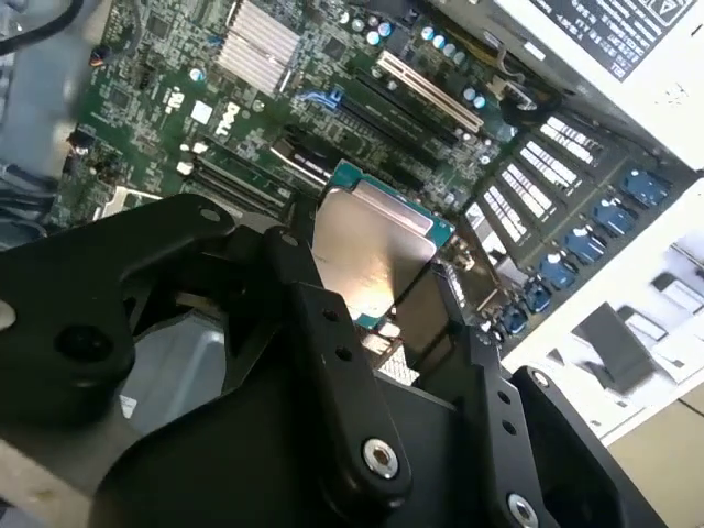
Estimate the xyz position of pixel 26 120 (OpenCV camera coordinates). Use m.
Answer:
(-0.253, -0.112, 0.336)

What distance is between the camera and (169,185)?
34.7 centimetres

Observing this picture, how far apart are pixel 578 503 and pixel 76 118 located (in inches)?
15.46

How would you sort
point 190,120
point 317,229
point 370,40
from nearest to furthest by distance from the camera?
point 317,229 < point 370,40 < point 190,120

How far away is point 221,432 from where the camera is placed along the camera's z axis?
6.4cm

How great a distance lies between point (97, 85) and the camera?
308 millimetres

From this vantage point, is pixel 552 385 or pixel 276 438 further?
pixel 552 385

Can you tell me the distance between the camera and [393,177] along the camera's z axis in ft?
1.127

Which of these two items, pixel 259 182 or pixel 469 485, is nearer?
pixel 469 485

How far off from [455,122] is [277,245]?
25.4 cm

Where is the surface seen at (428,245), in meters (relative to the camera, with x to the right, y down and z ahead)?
(0.026, -0.006, 0.145)

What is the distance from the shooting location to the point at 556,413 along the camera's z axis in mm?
102

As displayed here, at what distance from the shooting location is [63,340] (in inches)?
2.42

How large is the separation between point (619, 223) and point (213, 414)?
0.227 metres

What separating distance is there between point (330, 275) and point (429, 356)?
0.146 feet

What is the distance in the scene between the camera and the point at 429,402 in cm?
8.8

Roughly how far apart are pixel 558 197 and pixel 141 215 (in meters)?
0.239

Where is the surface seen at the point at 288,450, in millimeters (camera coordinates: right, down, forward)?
(-10, 29, 66)

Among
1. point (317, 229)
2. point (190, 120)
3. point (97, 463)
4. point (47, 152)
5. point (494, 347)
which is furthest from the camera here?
point (47, 152)

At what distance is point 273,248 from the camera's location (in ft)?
0.340

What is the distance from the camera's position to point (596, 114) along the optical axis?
235 mm

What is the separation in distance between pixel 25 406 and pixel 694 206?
0.243 m

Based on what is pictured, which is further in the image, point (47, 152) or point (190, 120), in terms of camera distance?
point (47, 152)
